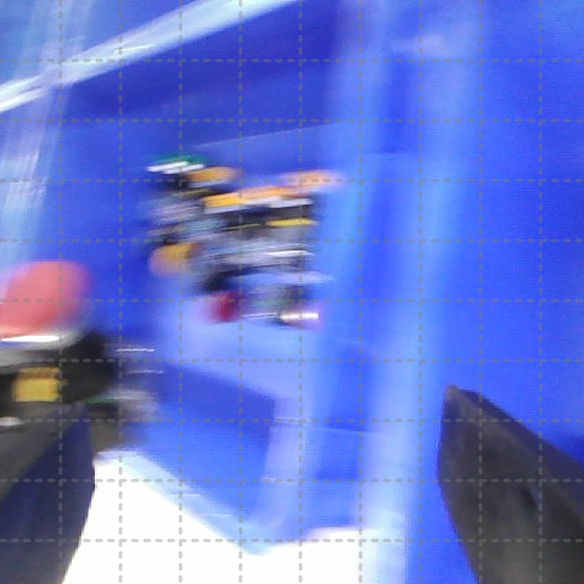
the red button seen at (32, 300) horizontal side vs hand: Left
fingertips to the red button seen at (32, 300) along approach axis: 11.0 centimeters
